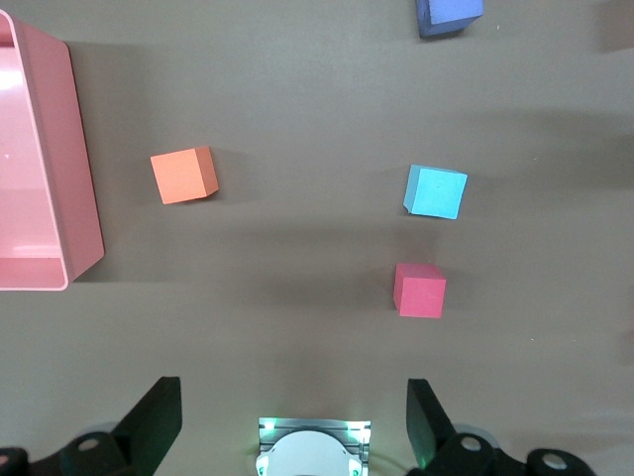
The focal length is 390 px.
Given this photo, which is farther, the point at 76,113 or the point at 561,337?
the point at 561,337

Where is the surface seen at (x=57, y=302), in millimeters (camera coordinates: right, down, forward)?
(-418, 97, 607)

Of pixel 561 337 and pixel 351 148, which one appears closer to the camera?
pixel 351 148

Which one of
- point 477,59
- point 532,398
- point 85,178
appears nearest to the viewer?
point 477,59

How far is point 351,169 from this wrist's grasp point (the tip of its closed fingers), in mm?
414

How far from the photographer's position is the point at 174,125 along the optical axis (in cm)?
52.7

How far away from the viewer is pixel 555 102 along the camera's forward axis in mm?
510

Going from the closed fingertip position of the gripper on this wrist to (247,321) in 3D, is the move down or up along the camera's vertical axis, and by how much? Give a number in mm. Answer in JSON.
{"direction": "down", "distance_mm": 64}

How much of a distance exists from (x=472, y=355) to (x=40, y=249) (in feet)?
2.28

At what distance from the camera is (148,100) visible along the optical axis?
518mm

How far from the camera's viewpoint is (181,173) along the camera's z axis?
1.599ft

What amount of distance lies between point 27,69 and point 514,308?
2.337 feet

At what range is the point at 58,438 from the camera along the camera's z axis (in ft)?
2.24

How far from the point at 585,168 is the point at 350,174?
1.084 ft

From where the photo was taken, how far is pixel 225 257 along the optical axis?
22.84 inches

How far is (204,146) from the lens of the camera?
534 mm

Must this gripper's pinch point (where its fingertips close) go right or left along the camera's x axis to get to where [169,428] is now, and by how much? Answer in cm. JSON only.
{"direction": "left", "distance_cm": 4.5}

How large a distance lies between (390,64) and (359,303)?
13.52 inches

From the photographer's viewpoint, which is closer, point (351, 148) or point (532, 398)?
point (351, 148)

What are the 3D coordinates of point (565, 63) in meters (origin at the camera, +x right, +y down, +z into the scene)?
(0.320, -0.232, 0.496)

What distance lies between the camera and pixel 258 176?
21.43 inches

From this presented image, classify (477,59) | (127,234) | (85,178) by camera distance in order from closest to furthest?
(477,59) < (85,178) < (127,234)

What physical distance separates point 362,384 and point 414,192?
13.26 inches

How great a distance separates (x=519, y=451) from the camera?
2.205 feet

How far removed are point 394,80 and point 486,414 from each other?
559 mm

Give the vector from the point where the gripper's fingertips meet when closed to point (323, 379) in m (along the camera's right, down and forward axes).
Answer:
(0.016, 0.165, 0.473)

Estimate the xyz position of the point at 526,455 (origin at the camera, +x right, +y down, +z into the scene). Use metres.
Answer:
(0.365, 0.377, 0.673)
